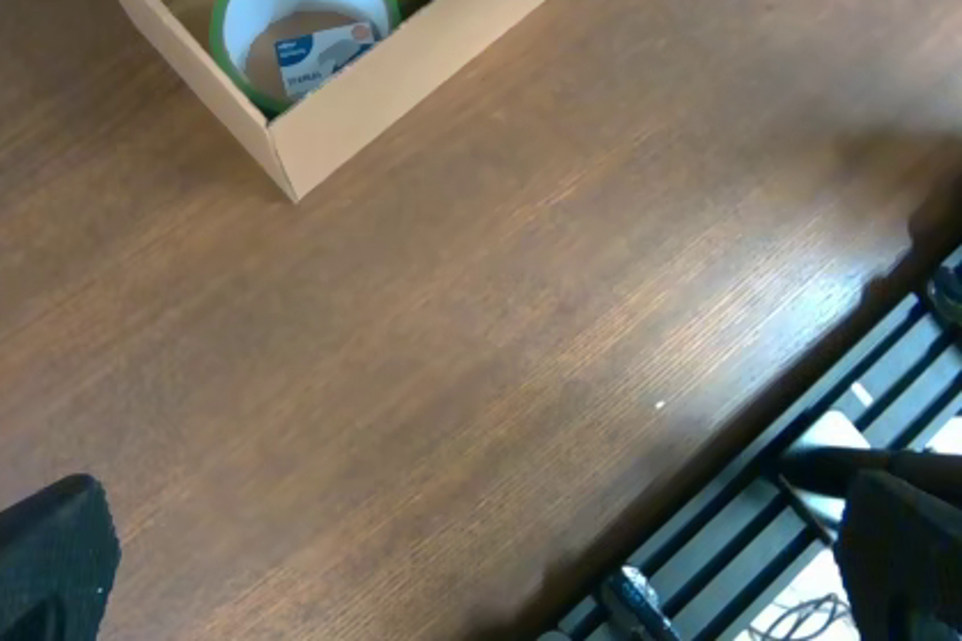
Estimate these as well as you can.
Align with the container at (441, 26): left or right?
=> left
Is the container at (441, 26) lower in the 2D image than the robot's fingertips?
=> no
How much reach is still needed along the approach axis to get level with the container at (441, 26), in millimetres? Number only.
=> 266
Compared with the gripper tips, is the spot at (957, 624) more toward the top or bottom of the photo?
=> bottom
